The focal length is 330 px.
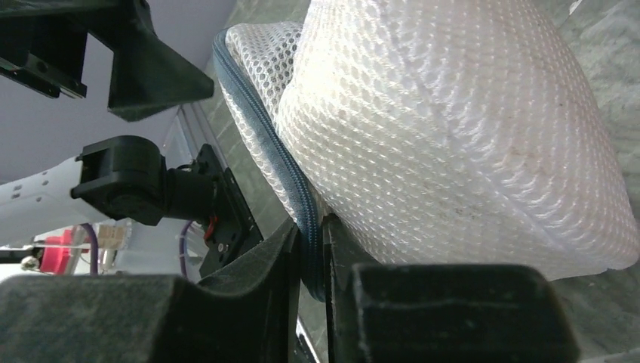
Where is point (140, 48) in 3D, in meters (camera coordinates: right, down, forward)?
(-0.126, -0.089, 0.220)

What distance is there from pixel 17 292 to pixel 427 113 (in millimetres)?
86

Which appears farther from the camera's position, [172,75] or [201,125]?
[201,125]

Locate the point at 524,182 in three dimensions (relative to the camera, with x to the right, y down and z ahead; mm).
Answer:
(56, 1, 92)

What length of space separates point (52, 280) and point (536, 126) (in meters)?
0.110

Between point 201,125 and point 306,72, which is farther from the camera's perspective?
point 201,125

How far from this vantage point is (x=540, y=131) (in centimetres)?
9.3

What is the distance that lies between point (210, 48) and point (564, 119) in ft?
2.004

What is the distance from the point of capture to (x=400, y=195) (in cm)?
10.7

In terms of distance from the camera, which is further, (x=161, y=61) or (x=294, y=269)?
(x=161, y=61)

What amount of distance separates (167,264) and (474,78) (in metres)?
0.553

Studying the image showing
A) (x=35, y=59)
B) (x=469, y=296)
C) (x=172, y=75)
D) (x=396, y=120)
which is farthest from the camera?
(x=172, y=75)

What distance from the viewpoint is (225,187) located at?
1.387ft

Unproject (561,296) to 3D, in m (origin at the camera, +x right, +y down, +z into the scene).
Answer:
(0.117, 0.057, 0.160)

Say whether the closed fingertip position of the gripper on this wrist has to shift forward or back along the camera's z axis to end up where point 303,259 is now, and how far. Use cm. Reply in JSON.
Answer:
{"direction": "back", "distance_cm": 2.8}

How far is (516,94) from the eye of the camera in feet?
0.303

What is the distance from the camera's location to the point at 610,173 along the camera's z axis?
10.4 centimetres

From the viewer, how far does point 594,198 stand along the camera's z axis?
98mm

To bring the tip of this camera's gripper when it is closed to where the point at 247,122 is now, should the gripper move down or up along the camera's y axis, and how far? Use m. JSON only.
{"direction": "up", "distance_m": 0.042}

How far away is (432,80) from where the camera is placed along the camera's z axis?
0.088 m

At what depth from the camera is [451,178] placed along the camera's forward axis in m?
0.097

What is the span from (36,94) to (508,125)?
678 mm

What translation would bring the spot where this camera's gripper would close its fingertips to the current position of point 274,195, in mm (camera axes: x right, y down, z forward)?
(-50, -2, 207)

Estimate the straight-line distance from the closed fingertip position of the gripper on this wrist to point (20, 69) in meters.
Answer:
0.173

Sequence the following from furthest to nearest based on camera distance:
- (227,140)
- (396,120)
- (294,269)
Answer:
1. (227,140)
2. (294,269)
3. (396,120)

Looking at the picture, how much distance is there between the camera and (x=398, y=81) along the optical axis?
0.090 metres

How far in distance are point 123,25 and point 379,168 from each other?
0.226m
